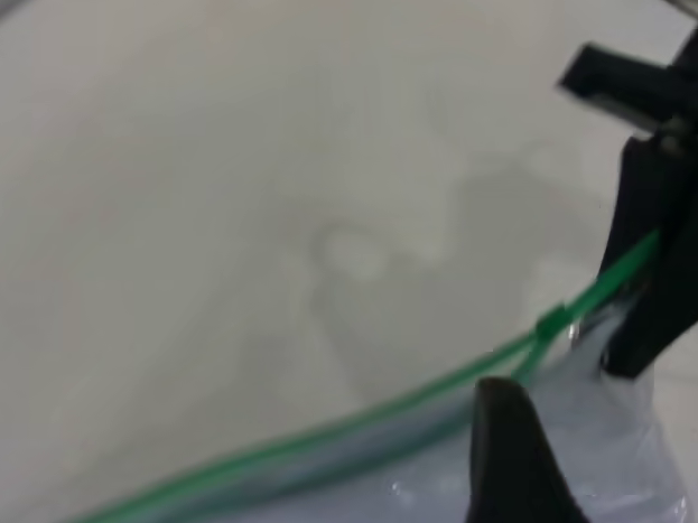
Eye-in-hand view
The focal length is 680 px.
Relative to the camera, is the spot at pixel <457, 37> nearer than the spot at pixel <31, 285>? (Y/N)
N
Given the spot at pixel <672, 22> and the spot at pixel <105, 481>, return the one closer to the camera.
the spot at pixel <105, 481>
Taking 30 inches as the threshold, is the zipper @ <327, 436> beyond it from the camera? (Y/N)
N
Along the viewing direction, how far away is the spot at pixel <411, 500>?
roughly 13.4 inches
